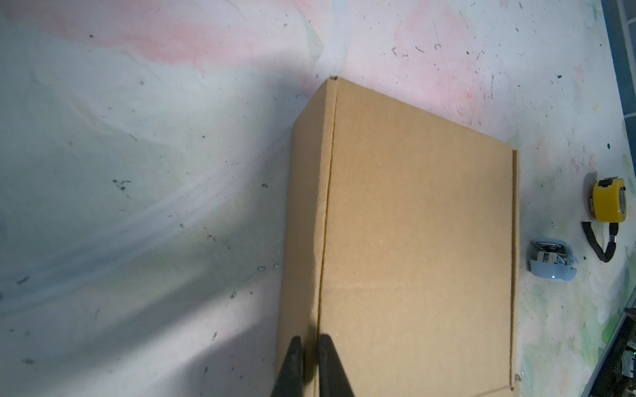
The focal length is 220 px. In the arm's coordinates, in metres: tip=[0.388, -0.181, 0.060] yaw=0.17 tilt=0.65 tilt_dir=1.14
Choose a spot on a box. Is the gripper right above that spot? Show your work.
Box: at (402, 236)
Going straight down, the gripper lands at: (283, 317)
Error right in the image ≈ 0.060 m
Error up in the image ≈ 0.041 m
Image right, in the arm's axes = (cos(yaw), sin(yaw)) = (cos(0.17), sin(0.17)) = (0.986, 0.169)
Image up, in the arm's axes = (-sin(yaw), cos(yaw)) = (-0.169, 0.986)
Move = error right × image right + error up × image up = 0.060 × (0.986, 0.169) + 0.041 × (-0.169, 0.986) = (0.052, 0.051) m
Goal = tip + move = (0.388, -0.181) + (0.052, 0.051) = (0.440, -0.130) m
Length of the move = √(0.052² + 0.051²) = 0.073 m
Lined up (within 0.02 m)? 0.073 ≥ 0.02, so no
